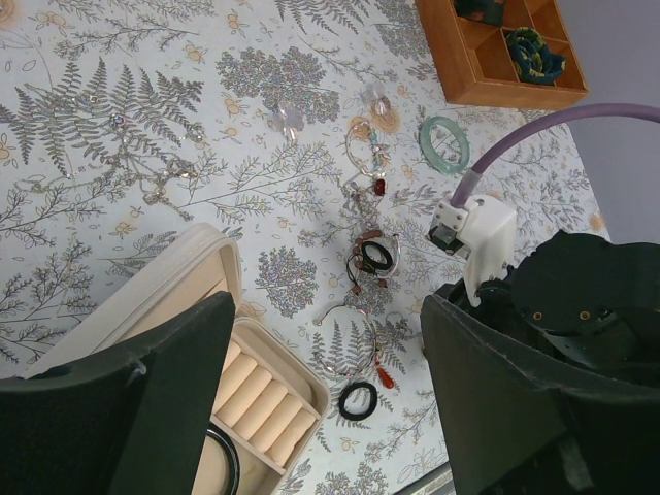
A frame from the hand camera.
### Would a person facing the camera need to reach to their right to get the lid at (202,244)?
yes

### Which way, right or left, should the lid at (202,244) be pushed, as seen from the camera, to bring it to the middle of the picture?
right

